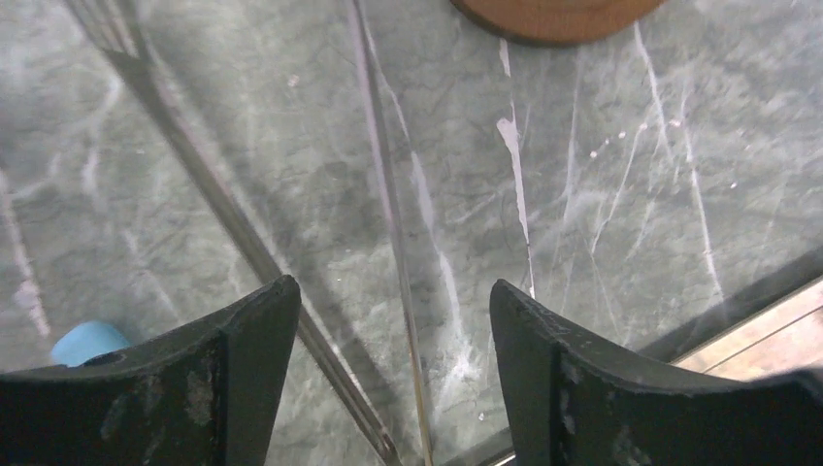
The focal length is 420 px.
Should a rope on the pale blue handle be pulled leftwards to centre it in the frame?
no
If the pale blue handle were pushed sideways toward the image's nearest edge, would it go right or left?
left
